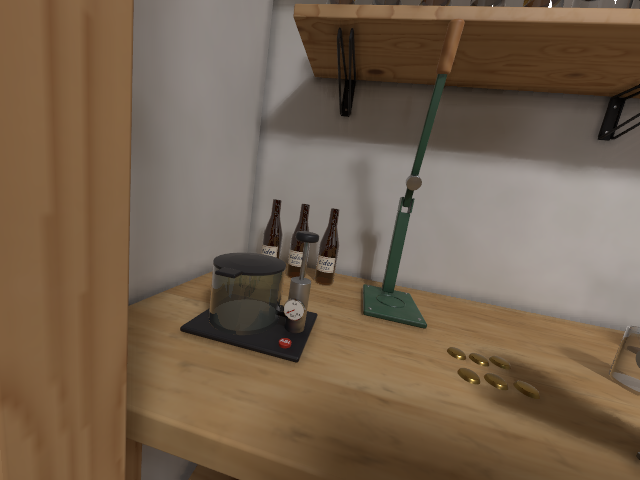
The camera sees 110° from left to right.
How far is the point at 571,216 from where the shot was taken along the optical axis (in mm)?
666

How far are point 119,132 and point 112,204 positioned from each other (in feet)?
0.089

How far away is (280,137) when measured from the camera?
2.585 feet

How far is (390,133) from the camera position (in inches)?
28.49

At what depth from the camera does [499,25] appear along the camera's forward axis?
45.0 cm

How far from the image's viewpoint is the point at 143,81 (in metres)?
0.384

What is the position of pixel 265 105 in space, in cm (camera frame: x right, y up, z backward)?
(-18.7, 46.3, -78.3)

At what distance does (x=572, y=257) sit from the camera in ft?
2.227

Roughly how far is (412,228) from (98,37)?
0.774m

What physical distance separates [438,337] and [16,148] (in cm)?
57.4

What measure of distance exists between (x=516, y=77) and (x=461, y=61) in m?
0.164

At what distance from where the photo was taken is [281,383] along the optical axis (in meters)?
0.295

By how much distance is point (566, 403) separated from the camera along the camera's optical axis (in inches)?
13.33

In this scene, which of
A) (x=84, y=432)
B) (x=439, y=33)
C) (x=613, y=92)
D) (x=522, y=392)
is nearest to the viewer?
(x=84, y=432)

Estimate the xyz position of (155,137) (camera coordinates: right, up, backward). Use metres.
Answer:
(-0.305, 0.190, -0.422)

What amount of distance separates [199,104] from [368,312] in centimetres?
60.4

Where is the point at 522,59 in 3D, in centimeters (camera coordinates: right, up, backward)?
(47.1, 42.0, -52.9)

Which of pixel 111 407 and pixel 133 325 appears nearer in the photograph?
pixel 111 407

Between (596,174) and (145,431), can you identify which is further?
(596,174)

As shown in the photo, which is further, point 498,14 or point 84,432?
point 498,14

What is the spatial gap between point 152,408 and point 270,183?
2.268 ft

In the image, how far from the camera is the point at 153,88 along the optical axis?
1.321 feet

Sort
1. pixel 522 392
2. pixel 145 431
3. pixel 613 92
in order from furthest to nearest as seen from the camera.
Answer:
1. pixel 613 92
2. pixel 522 392
3. pixel 145 431
